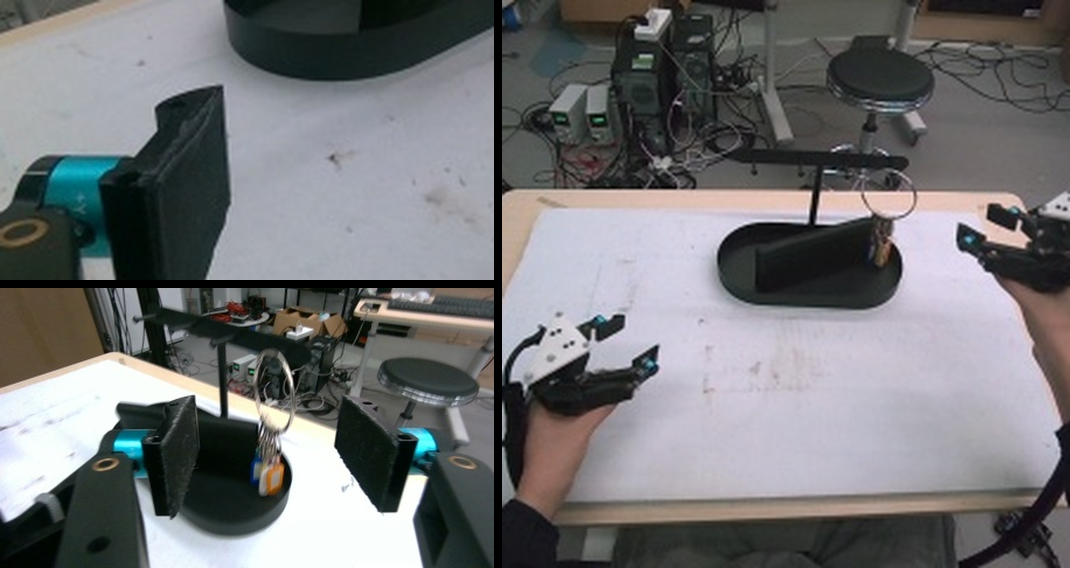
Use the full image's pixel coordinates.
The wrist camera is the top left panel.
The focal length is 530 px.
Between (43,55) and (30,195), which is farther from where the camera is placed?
(43,55)

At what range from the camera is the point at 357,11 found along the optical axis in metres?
0.356

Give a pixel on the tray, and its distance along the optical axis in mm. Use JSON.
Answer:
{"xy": [310, 50], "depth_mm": 284}

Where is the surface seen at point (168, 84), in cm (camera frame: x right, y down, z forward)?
(-4.3, -3.2, 31.6)

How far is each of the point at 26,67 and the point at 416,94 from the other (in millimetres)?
243

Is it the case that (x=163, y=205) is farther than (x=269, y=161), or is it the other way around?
(x=269, y=161)

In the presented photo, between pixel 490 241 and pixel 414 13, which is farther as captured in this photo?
pixel 414 13

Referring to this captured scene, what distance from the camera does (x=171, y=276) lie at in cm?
8.0

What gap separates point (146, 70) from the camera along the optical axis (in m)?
0.334

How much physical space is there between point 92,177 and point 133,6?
35.1 centimetres

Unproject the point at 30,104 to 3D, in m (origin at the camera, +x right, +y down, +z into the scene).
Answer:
(-0.119, -0.021, 0.322)

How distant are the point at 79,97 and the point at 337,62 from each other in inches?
5.79

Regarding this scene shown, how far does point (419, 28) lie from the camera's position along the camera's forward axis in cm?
28.1

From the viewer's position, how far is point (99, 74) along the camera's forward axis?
33.7 centimetres

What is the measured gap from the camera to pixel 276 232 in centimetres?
21.4

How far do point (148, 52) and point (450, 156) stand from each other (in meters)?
0.205

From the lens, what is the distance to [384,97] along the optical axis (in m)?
0.274

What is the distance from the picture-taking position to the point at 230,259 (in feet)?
0.679
